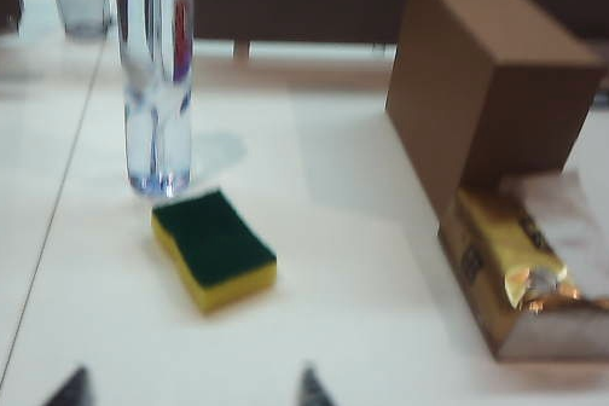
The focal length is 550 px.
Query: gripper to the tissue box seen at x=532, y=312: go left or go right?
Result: My answer: right.
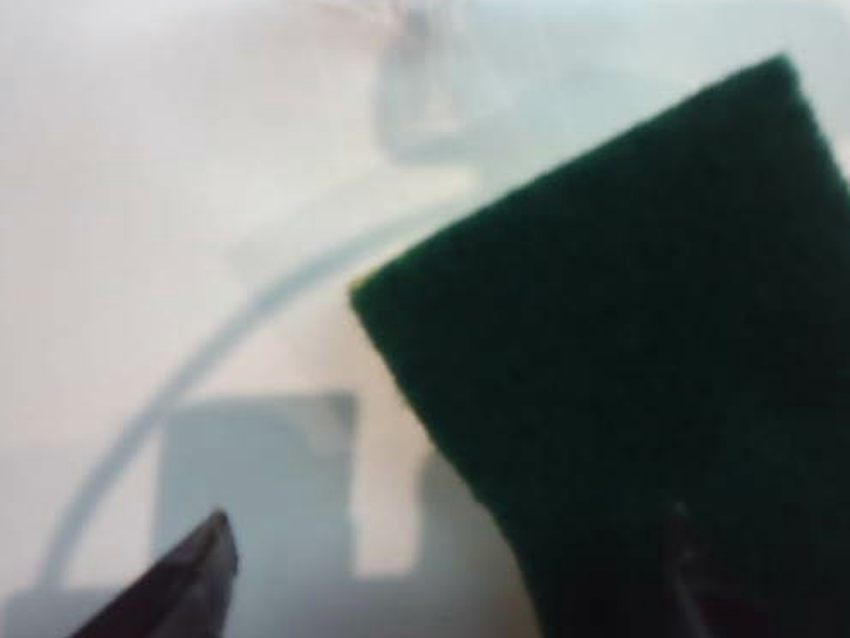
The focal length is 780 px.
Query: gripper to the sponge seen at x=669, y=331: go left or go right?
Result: My answer: right.
